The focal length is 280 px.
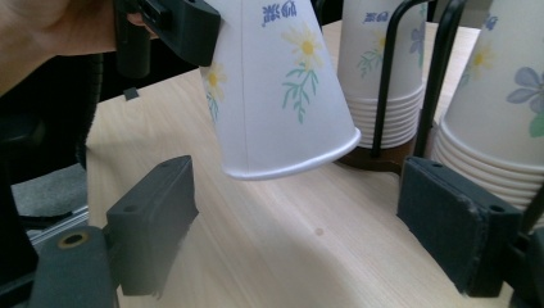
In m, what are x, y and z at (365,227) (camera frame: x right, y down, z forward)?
(0.065, 0.051, 0.193)

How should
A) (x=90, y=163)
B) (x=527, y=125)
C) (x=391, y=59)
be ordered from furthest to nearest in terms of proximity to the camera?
(x=90, y=163)
(x=391, y=59)
(x=527, y=125)

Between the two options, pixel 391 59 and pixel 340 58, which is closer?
pixel 391 59

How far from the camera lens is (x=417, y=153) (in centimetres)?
18.5

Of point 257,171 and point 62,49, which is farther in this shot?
point 62,49

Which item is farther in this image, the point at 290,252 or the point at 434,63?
the point at 290,252

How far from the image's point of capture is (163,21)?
10.6 cm

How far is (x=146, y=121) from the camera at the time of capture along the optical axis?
1.225 ft

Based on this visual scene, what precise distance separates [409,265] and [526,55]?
122 mm

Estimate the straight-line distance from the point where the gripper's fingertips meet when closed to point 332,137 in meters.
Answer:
0.021

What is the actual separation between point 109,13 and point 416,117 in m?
0.249

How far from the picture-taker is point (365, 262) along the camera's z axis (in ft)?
0.568

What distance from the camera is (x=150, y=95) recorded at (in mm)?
441

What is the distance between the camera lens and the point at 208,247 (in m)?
0.200

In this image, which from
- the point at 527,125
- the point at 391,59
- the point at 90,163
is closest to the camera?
the point at 527,125

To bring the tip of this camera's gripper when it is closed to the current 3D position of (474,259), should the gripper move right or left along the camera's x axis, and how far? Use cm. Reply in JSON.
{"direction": "right", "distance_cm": 3.9}

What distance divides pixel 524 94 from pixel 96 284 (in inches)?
6.50

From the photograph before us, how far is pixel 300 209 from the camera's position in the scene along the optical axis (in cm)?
21.4

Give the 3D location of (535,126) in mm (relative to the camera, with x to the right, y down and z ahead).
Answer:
(118, -12, 124)

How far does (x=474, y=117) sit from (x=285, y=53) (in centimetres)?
10.7

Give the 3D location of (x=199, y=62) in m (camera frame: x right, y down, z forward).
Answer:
(-0.029, -0.036, 0.111)

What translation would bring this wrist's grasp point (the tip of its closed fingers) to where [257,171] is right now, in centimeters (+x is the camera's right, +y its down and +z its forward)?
(-1.5, 0.1, 0.4)

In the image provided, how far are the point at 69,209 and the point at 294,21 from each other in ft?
4.417

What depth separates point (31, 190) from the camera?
127.4 centimetres

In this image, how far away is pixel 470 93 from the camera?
0.142m

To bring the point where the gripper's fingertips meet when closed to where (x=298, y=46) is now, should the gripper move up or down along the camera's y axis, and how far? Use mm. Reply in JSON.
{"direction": "up", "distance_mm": 47}

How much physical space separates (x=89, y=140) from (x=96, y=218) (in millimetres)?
162
